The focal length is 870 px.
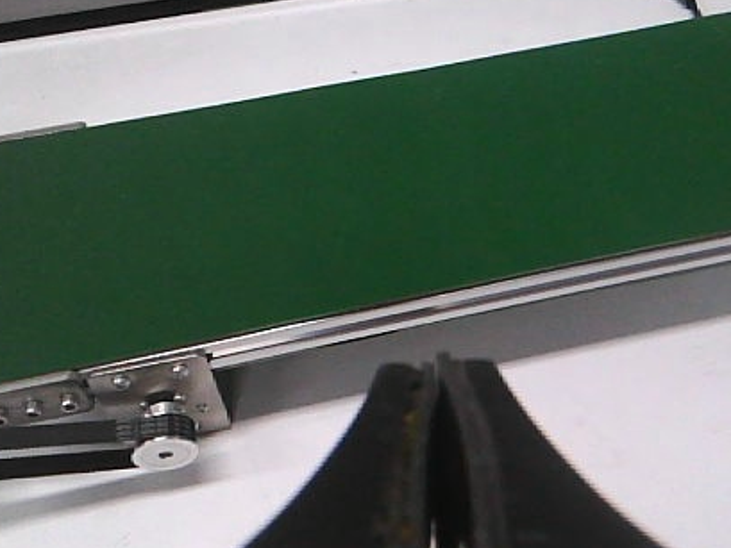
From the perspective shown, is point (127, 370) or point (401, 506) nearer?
point (401, 506)

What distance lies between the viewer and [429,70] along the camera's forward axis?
1.566 feet

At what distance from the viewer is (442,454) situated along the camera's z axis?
111 millimetres

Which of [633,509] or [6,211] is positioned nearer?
[633,509]

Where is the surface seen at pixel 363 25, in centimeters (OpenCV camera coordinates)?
(-0.1, -17.5, 61.1)

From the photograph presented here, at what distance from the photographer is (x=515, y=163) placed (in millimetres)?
431

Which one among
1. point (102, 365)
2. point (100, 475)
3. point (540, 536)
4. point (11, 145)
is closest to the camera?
point (540, 536)

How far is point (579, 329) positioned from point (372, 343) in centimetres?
10.8

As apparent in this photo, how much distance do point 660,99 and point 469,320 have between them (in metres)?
0.155

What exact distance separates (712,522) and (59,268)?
315 millimetres

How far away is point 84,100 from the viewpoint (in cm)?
58.7

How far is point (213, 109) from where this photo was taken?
0.473 meters

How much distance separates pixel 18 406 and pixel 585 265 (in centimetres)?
24.9

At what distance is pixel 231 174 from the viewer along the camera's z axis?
1.457 ft

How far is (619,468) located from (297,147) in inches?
8.75

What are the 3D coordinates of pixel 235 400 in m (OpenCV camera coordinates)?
(-0.064, 0.062, 0.445)

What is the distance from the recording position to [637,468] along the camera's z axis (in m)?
0.404

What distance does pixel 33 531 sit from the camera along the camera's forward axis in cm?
41.6

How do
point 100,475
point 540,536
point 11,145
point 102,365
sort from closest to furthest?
point 540,536
point 102,365
point 100,475
point 11,145

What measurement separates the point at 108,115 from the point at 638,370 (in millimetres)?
367

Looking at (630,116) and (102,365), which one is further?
(630,116)

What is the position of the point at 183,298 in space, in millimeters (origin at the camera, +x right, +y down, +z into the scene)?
(-81, 11, 400)

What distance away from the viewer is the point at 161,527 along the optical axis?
1.346 feet
